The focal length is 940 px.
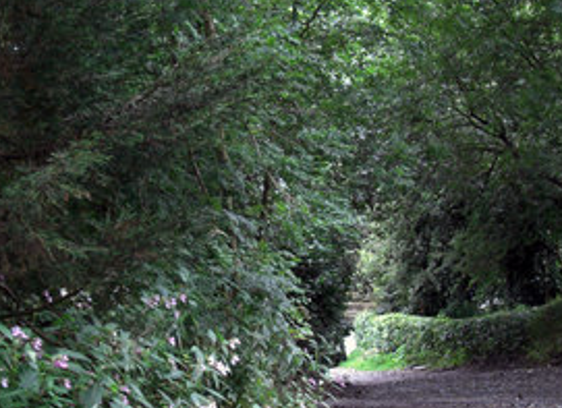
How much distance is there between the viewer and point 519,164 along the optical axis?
45.8 feet

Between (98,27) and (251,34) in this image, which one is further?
(251,34)

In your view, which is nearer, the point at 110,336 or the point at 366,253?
the point at 110,336

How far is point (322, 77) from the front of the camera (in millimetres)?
9507

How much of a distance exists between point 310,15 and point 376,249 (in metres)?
15.6

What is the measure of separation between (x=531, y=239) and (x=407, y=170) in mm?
5327

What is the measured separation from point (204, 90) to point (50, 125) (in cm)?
75

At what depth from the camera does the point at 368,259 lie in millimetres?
25960

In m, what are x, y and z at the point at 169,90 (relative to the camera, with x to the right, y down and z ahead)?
(-0.54, -0.55, 4.64)

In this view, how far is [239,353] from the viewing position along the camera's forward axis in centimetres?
645

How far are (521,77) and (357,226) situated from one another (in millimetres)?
3721

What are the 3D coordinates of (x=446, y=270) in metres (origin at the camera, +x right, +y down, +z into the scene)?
(3.91, 1.56, 21.82)

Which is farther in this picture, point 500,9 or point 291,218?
point 500,9

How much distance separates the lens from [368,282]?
25614mm

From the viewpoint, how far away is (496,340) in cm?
1781

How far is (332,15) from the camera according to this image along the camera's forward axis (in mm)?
9614

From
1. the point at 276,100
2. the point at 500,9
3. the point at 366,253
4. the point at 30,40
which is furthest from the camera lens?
the point at 366,253

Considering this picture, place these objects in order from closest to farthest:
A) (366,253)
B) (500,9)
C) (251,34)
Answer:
(251,34), (500,9), (366,253)

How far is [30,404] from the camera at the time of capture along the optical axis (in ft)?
13.4

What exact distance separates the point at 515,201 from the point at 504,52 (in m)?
3.55

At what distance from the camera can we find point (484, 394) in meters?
12.0

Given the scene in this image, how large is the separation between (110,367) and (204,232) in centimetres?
94

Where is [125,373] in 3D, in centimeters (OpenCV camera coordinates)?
(-79, 87, 478)
